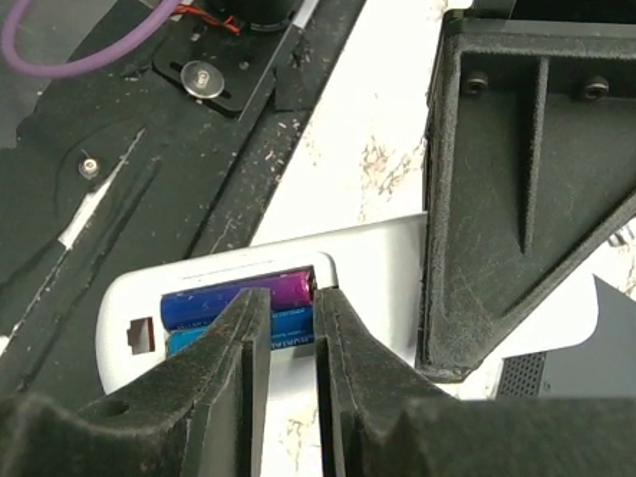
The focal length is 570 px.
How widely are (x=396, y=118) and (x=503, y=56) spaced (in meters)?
0.320

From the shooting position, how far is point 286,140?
1.349 feet

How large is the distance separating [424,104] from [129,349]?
1.220 ft

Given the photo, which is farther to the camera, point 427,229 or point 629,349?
point 629,349

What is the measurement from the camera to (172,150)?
36.7 centimetres

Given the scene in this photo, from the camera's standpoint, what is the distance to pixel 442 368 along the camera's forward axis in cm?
13.6

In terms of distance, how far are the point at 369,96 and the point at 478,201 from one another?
1.063 ft

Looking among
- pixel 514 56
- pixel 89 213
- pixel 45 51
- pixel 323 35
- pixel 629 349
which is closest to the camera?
pixel 514 56

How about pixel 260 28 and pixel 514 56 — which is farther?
pixel 260 28

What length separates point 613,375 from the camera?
15.08 inches

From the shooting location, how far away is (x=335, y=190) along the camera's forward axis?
0.405 metres

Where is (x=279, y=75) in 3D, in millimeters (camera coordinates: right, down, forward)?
(-30, -124, 428)

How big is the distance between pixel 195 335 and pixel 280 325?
0.077 feet

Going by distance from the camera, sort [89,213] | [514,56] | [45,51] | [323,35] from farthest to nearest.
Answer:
[323,35] → [45,51] → [89,213] → [514,56]

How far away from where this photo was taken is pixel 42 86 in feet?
1.133

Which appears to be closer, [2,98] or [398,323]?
[398,323]

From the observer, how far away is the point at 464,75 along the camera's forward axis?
0.144m

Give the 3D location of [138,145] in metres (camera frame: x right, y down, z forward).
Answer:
(-0.115, -0.059, 0.357)

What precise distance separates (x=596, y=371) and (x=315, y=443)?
0.197 metres

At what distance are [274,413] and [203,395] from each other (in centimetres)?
26.3

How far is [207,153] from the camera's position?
14.89 inches

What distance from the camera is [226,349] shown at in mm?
100

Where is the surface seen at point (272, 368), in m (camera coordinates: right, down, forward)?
(-0.012, 0.034, 0.151)
